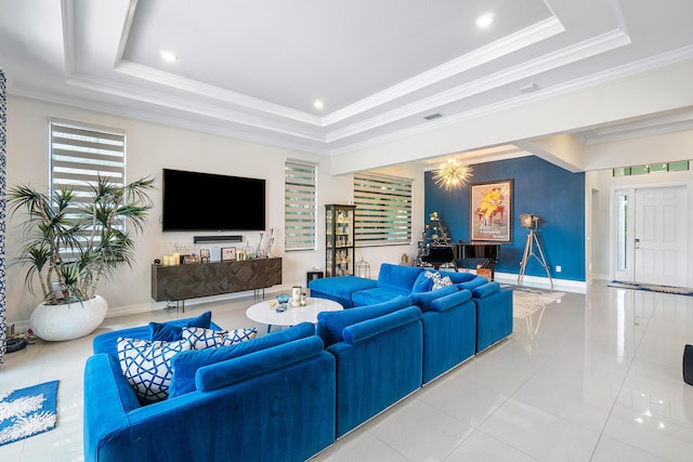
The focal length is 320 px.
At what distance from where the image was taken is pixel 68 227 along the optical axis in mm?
4316

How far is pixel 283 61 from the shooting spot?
3744mm

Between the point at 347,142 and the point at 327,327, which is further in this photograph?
the point at 347,142

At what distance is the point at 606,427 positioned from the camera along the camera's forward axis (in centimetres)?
219

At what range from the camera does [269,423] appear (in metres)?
1.63

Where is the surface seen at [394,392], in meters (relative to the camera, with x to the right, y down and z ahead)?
(0.35, 1.19, 2.37)

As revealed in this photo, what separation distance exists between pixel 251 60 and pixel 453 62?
2.34 m

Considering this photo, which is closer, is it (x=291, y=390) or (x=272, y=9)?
(x=291, y=390)

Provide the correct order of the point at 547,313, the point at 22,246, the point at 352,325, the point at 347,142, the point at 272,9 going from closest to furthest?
the point at 352,325, the point at 272,9, the point at 22,246, the point at 547,313, the point at 347,142

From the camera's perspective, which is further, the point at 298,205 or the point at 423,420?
the point at 298,205

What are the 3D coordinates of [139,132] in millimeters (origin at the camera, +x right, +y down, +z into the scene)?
(-3080, -1464, 4781)

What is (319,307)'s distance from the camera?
12.0ft

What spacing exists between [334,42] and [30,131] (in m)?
3.96

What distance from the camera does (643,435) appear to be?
212cm

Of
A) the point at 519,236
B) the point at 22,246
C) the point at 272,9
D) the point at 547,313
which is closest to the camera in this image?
the point at 272,9

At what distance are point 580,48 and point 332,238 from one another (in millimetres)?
5052

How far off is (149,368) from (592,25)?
4227 mm

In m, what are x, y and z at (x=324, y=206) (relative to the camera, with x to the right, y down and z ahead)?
(-0.49, -0.55, 7.12)

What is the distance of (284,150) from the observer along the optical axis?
6.40m

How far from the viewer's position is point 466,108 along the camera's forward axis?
456 centimetres

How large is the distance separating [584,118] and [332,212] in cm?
458

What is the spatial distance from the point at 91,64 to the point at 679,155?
352 inches

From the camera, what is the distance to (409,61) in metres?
3.74
